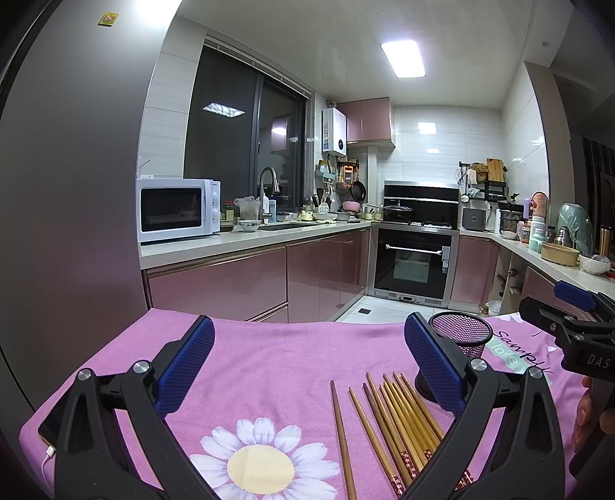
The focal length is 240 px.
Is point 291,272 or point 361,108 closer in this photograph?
point 291,272

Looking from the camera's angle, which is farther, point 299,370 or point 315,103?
point 315,103

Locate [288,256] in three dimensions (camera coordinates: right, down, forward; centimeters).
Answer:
(-9.7, 3.0, 114.6)

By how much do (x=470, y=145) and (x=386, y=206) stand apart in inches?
52.41

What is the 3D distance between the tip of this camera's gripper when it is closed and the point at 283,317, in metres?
1.07

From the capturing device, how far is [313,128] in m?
2.30

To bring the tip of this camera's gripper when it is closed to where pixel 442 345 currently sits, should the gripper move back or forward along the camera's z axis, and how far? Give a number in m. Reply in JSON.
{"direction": "back", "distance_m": 0.052}

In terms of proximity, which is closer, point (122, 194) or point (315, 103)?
point (122, 194)

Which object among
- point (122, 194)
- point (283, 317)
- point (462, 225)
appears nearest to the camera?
point (122, 194)

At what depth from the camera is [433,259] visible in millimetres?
2081

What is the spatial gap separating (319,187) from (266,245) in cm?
161.7

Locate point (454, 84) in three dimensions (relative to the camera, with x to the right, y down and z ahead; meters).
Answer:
(1.466, -1.671, 1.577)

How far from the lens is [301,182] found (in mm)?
2440

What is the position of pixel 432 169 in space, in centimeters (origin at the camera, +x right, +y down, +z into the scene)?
(144.3, -95.0, 236.7)

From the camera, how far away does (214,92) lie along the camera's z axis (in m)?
1.32

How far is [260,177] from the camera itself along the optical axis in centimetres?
184.6

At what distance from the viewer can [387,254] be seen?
234.3 centimetres

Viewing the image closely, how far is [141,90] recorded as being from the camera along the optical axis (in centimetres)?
35.7

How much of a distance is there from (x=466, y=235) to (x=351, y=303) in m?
1.27

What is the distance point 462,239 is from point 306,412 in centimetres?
222.3

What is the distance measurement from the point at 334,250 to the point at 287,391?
1407 millimetres

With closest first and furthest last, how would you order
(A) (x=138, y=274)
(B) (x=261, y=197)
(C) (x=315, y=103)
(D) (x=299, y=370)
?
(D) (x=299, y=370) → (A) (x=138, y=274) → (B) (x=261, y=197) → (C) (x=315, y=103)

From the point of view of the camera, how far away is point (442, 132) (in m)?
2.21

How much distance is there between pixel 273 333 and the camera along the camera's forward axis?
359 millimetres

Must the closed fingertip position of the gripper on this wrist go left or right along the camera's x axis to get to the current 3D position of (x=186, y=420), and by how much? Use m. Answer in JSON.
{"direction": "left", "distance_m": 0.120}

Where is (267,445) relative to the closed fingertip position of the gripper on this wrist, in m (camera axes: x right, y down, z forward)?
(-0.036, 0.139, 0.023)

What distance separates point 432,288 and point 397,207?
911 mm
